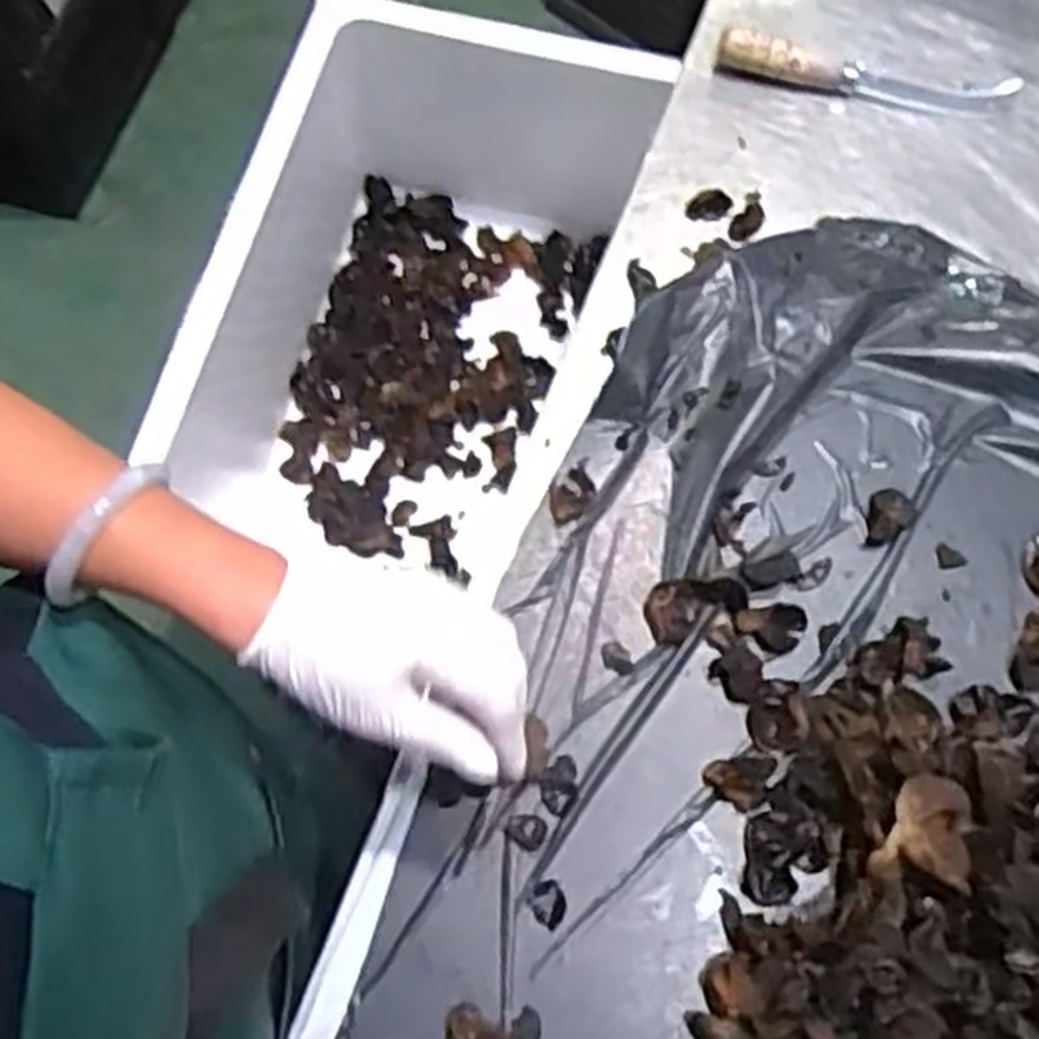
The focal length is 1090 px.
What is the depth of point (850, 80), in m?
0.72
